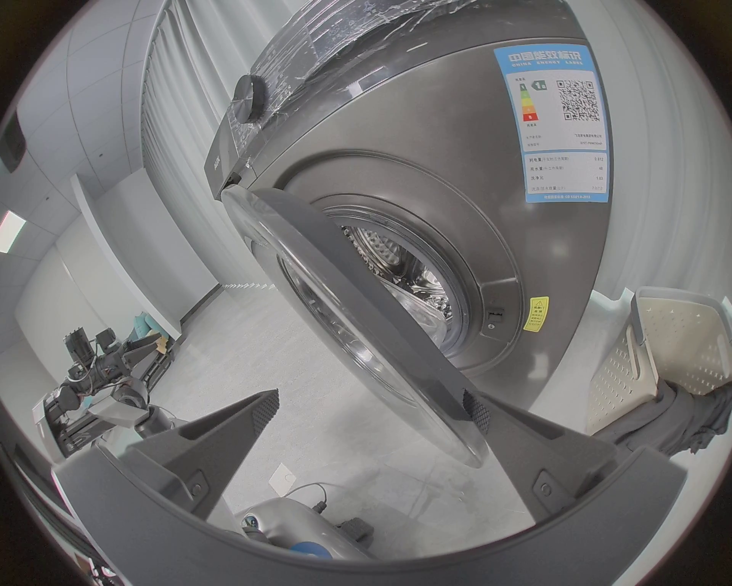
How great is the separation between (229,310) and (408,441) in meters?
2.334

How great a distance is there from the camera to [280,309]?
1517 mm

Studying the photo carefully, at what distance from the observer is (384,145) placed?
0.466 feet

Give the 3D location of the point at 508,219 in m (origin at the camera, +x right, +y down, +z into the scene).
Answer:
(0.112, -0.057, 0.131)

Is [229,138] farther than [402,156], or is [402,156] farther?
[229,138]

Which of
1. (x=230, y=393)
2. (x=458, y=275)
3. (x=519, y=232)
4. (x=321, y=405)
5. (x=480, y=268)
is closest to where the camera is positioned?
(x=519, y=232)

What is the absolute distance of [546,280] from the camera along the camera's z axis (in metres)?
0.142

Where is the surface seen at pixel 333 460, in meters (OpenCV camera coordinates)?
(-0.108, 0.559, 0.532)

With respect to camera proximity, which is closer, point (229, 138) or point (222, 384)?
point (229, 138)

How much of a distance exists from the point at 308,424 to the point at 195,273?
3504mm

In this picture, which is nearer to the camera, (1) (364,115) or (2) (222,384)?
(1) (364,115)

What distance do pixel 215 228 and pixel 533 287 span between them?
2.473 meters

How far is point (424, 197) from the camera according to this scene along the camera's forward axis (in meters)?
0.162

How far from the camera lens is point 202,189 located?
1348 millimetres

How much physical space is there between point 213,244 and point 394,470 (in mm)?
2788

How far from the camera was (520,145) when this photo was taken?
0.297 ft

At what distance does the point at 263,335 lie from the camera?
1.333m

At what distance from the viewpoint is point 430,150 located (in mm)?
127

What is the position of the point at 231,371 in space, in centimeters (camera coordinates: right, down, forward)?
(-91.7, 53.5, 114.0)

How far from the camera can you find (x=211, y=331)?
72.43 inches

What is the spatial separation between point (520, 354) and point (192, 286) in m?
4.062

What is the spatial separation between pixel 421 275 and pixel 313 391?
0.660m

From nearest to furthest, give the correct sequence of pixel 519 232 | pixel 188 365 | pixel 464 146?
pixel 464 146, pixel 519 232, pixel 188 365
